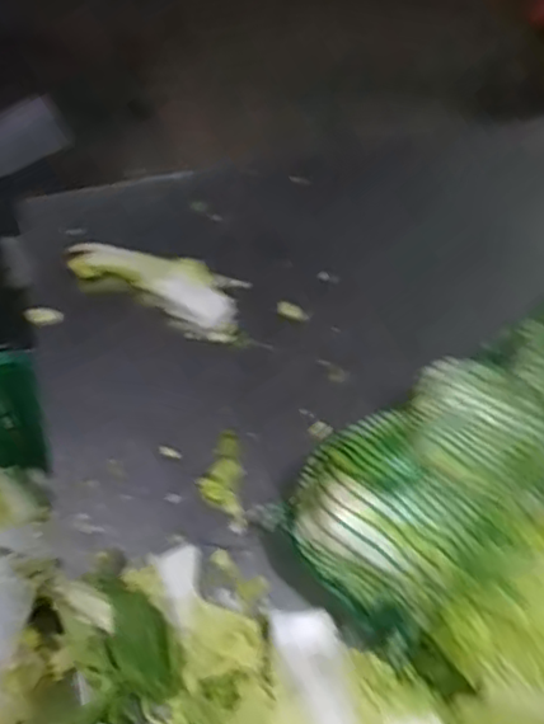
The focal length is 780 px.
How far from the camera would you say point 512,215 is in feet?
3.841

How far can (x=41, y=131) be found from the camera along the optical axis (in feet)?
7.029

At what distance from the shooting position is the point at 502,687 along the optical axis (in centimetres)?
51.0

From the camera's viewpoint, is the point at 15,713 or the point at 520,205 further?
the point at 520,205

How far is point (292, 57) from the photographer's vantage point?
2.413m

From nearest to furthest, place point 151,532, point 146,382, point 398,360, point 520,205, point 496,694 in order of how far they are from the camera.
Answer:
point 496,694 → point 151,532 → point 146,382 → point 398,360 → point 520,205

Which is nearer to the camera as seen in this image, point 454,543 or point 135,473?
point 454,543

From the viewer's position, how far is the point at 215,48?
2256mm

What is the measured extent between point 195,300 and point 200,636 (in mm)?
360

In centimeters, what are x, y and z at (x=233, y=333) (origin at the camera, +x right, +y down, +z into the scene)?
(-4.1, -2.9, 81.5)

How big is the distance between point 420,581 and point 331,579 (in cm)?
7.5

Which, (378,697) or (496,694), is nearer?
(496,694)

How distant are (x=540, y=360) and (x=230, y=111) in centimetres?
192.4

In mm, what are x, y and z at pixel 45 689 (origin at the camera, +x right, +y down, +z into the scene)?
(-300, 433, 999)

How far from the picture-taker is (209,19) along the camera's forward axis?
2.234m

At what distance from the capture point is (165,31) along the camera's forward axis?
2.247 metres

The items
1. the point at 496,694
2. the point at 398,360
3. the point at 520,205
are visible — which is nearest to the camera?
the point at 496,694

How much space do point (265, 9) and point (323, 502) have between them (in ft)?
6.874

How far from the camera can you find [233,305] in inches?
32.89

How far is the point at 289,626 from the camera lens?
24.22 inches

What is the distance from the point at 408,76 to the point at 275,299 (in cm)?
168.7

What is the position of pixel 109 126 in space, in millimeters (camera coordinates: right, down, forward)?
(-484, -697, 2355)

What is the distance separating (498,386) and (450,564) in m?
0.152
